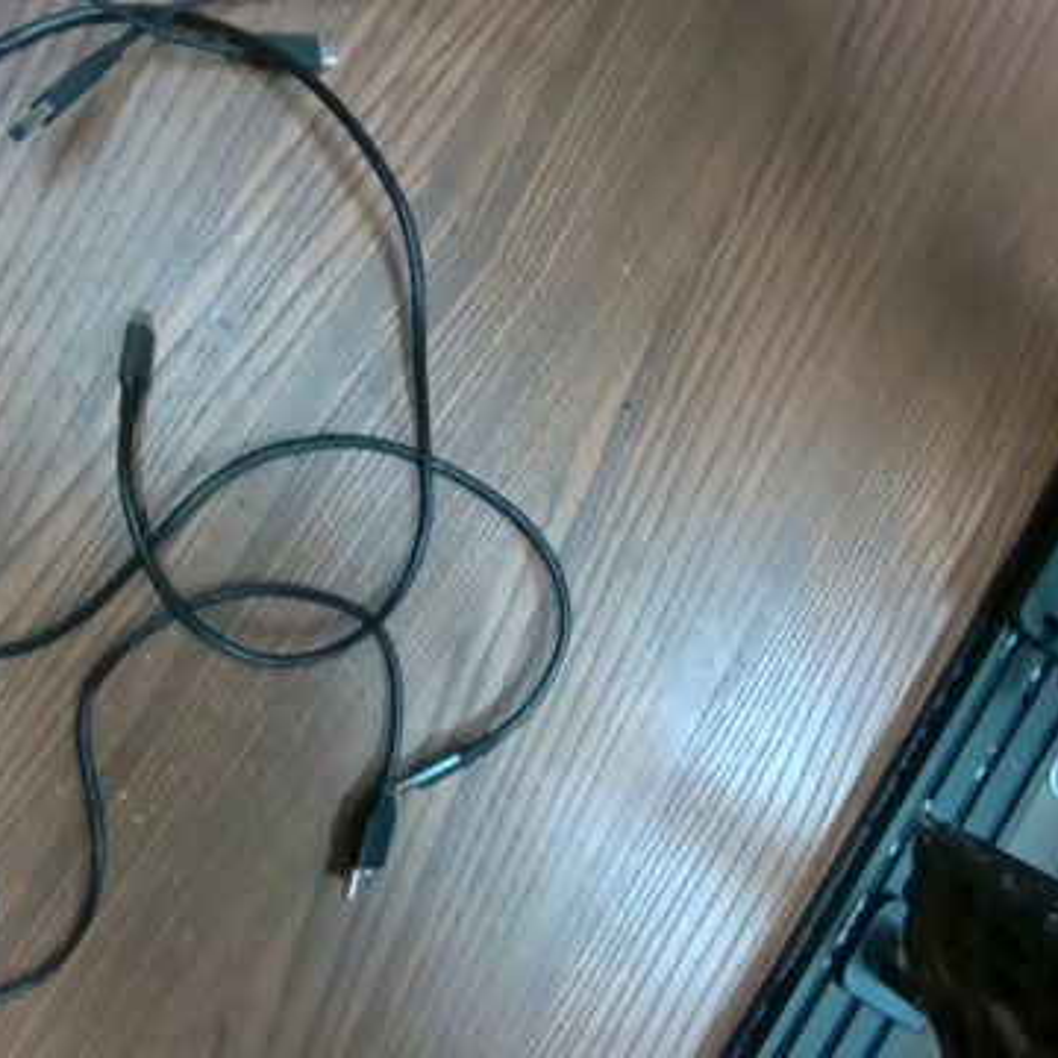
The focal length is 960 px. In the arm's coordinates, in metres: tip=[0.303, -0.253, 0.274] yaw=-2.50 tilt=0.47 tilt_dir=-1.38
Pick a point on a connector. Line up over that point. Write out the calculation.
Connector: at (380, 824)
Going straight down, the gripper lands at: (298, 590)
Offset right in the picture ≈ 0.032 m
Offset up in the picture ≈ -0.091 m
Picture right, in the arm's axes = (cos(yaw), sin(yaw)) = (cos(-2.50), sin(-2.50)) = (-0.801, -0.598)
Picture up, in the arm's axes = (-sin(yaw), cos(yaw)) = (0.598, -0.801)
Move = offset right * picture right + offset up * picture up = 0.032 * (-0.801, -0.598) + (-0.091) * (0.598, -0.801) = (-0.080, 0.054) m
New position = tip + move = (0.303, -0.253) + (-0.080, 0.054) = (0.223, -0.199) m
Distance to move = sqrt((-0.080)^2 + 0.054^2) = 0.097 m
Lined up before the move (within 0.02 m)? 0.097 >= 0.02, so no
